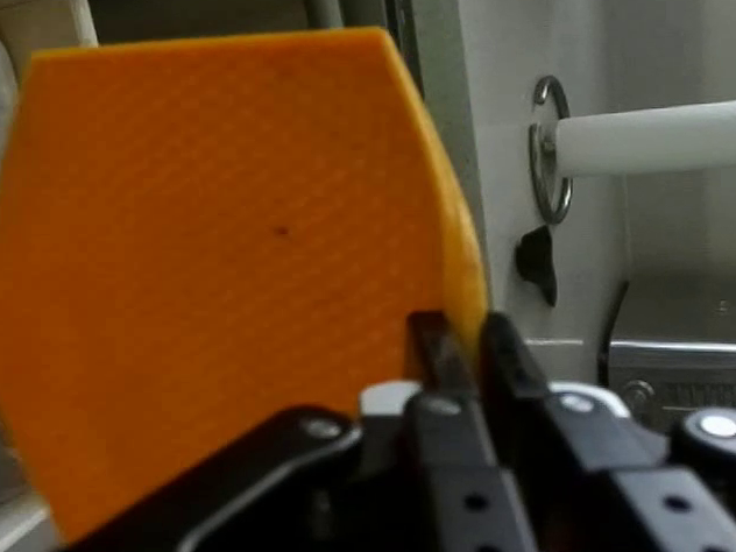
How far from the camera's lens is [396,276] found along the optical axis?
184mm

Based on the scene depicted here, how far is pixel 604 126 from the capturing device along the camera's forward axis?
76.2 centimetres

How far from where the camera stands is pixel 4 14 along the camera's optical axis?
358 mm

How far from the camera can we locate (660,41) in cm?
110.4

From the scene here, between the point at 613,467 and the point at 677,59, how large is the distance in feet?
3.609

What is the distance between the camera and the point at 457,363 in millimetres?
145

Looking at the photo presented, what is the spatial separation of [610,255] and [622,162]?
0.348 meters

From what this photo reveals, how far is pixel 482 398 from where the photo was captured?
0.148 metres

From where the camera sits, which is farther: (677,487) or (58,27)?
(58,27)

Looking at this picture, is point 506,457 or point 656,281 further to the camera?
point 656,281

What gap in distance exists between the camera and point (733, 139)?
712 millimetres

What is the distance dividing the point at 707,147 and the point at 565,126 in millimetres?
120

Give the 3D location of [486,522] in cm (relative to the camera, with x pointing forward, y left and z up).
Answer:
(9.5, -1.3, -2.7)

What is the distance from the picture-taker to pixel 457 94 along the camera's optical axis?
1.998ft

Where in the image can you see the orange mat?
(200,213)

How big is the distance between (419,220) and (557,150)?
0.630m

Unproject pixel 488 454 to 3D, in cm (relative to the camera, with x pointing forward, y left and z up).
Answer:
(11.2, -1.5, -2.3)

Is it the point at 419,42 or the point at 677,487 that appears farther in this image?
the point at 419,42
